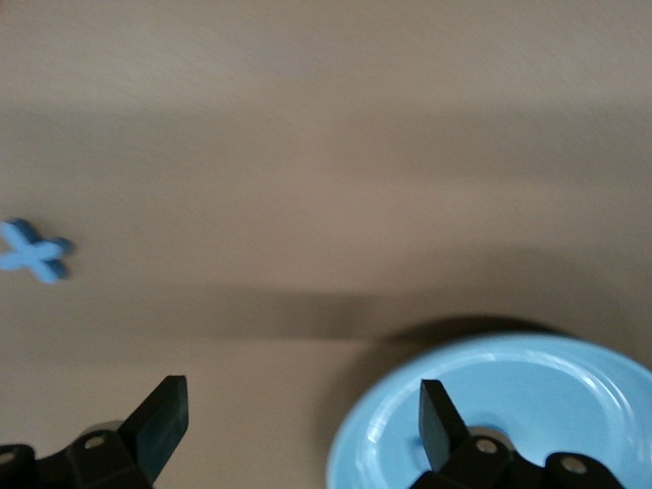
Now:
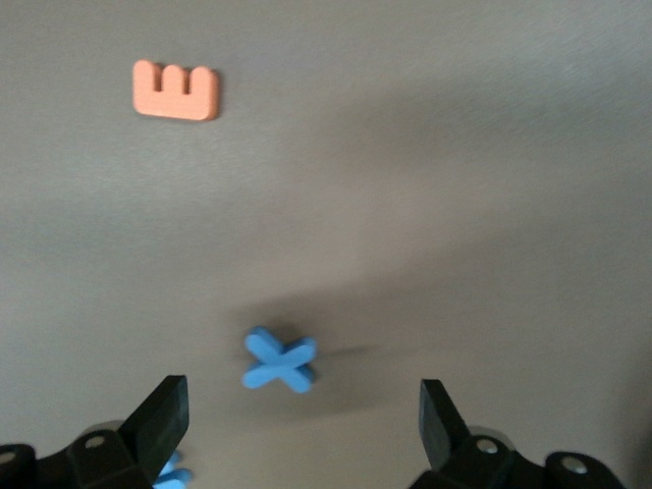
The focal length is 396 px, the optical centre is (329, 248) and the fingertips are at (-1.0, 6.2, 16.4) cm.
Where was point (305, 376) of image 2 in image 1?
[53, 270]
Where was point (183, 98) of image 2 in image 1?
out of view
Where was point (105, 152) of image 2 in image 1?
out of view
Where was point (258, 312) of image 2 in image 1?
[21, 206]
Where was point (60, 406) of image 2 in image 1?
out of view
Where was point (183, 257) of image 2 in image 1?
out of view
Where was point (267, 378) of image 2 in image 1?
[16, 264]
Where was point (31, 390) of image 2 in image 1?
out of view
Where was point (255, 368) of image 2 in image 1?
[7, 253]
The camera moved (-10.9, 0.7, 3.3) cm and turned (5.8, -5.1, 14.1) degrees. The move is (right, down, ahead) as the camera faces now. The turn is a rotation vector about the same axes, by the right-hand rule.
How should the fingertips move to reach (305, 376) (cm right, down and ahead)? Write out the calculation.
Match in image 1: (53, 270)
Lens distortion: small
With the camera's turn undone = (53, 270) rotated by (-5.8, 5.1, -14.1) degrees = (115, 368)
Disparity in x = 115 - 305 = -190 px
Pixels from centre = 115 - 329 = -214 px
Depth = (focal length · move right - pixels from centre · move ahead) / disparity = (396 · (-10.9) - (-214) · 3.3) / (-190) = (-4316.4 - (-706.2)) / (-190) = -3610.2 / (-190) = 19.0 cm
Right of the camera = (x - centre x) · depth / focal length = (305 - 329) · 19.0 / 396 = -1.2 cm
Down from the camera = (y - centre y) · depth / focal length = (376 - 248) · 19.0 / 396 = 6.1 cm
Offset = (right, down, depth) - fingertips = (-1.2, 6.1, 19.0) - (-1.0, 6.2, 16.4) = (-0.2, -0.1, 2.6) cm
If I closed now, would that point be between the fingertips? no
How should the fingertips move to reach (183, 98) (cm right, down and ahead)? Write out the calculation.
Match in image 1: out of view, so can't triangulate
Estimated depth ≈ 15.8 cm
Right of the camera = (x - centre x) · depth / focal length = (183 - 329) · 15.8 / 396 = -5.8 cm
Down from the camera = (y - centre y) · depth / focal length = (98 - 248) · 15.8 / 396 = -6.0 cm
Offset = (right, down, depth) - fingertips = (-5.8, -6.0, 15.8) - (-1.0, 6.2, 16.4) = (-4.8, -12.2, -0.6) cm
If I closed now, would that point be between the fingertips? no
